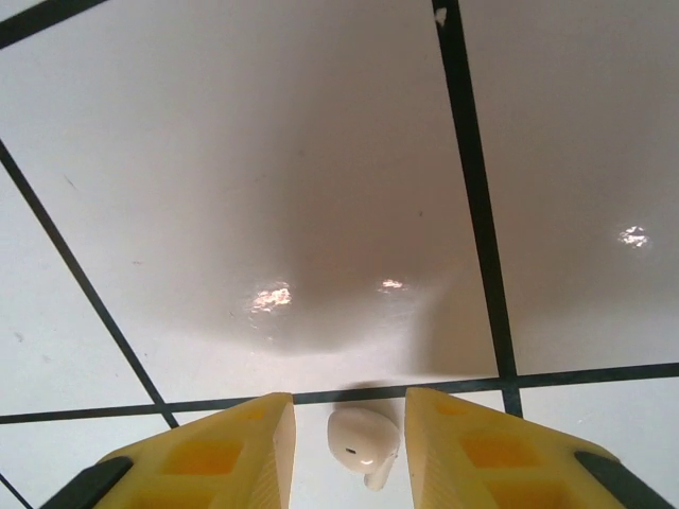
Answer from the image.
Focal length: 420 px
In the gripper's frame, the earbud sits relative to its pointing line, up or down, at 1.2 cm down.
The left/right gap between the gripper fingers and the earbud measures 0.3 cm to the right.
